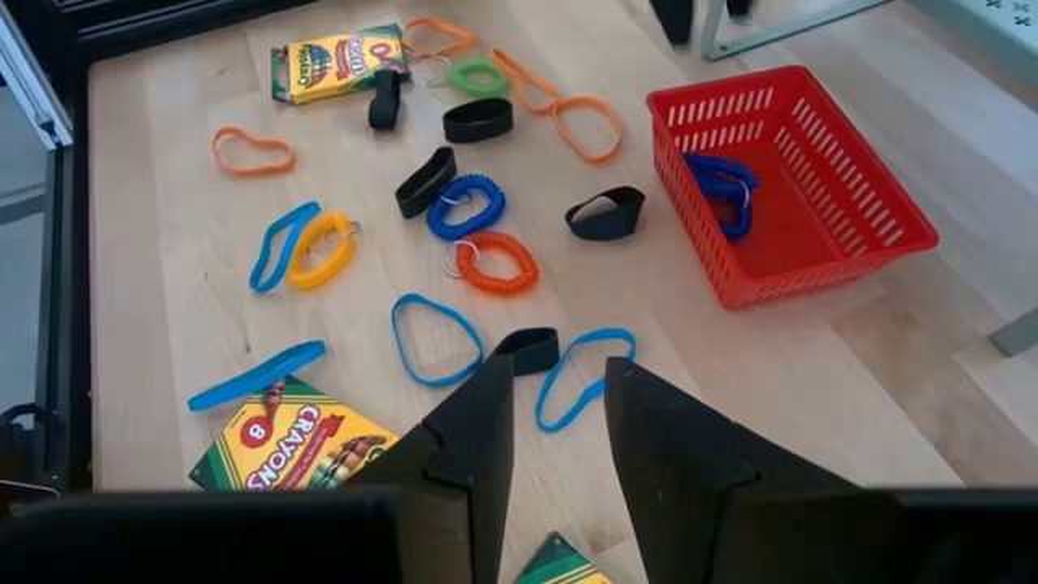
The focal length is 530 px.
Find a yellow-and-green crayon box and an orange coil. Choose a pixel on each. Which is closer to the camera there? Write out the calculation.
Yellow-and-green crayon box: pixel (321, 67), depth ≈ 44.5 cm
Orange coil: pixel (488, 240), depth ≈ 35.3 cm
Comparison: 35.3 < 44.5
Closer to the camera: orange coil
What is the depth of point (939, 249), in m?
0.34
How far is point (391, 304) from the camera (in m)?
0.34
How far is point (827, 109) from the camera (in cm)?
33.2
